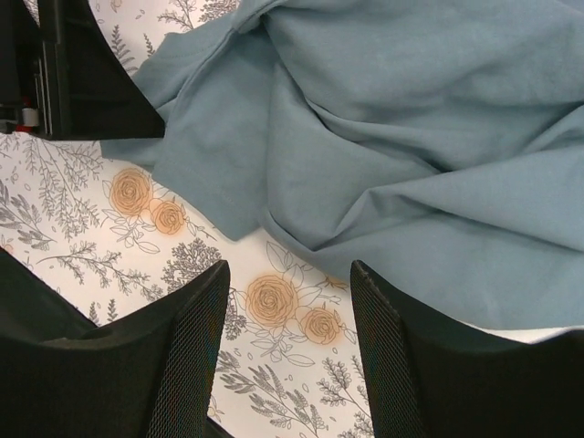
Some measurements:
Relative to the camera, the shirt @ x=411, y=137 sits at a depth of 20.9 cm.
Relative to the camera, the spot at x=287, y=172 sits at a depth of 22.1 cm.
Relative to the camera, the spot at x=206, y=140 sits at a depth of 25.4 cm.
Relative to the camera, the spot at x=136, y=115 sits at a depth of 24.1 cm.
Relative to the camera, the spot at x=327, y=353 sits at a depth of 26.0 cm.
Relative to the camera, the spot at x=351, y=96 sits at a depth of 20.6 cm.
